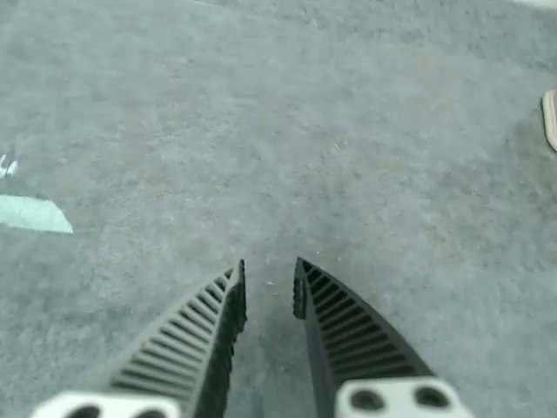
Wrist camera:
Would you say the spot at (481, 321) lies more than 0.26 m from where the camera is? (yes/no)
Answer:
No
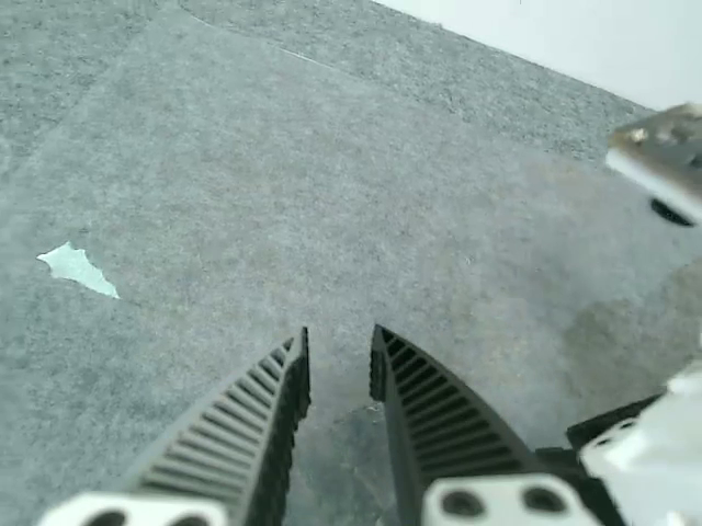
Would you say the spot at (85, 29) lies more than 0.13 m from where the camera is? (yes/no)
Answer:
Yes
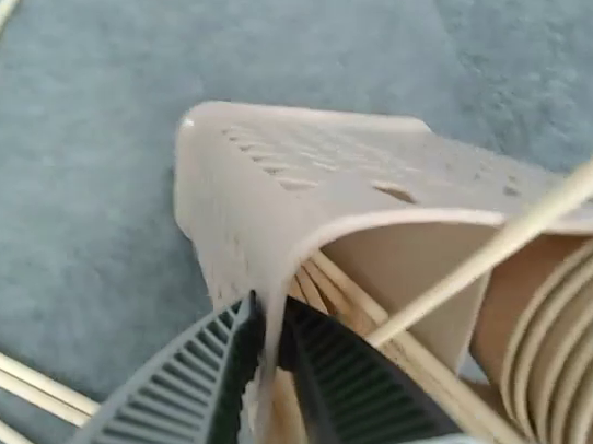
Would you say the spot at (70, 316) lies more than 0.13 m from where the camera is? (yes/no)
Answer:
Yes
